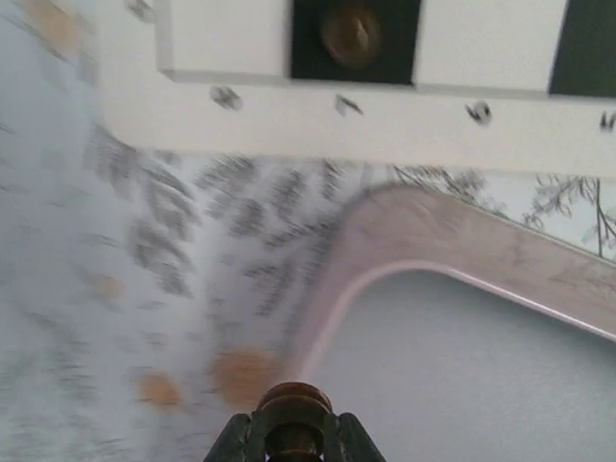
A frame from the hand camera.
From where this photo was taken, how far away is the point at (x=450, y=415)?
Answer:
19.5 cm.
Need to know the nearer one: the point at (x=553, y=449) or the point at (x=494, y=56).
Answer:
The point at (x=494, y=56).
which of the point at (x=156, y=387) and the point at (x=242, y=206) does the camera see from farther away
Answer:
The point at (x=156, y=387).
Is the point at (x=141, y=142) less than 30 cm from the camera?
Answer:
Yes.
depth from camera for the point at (x=10, y=226)
Answer:
18.3 cm.
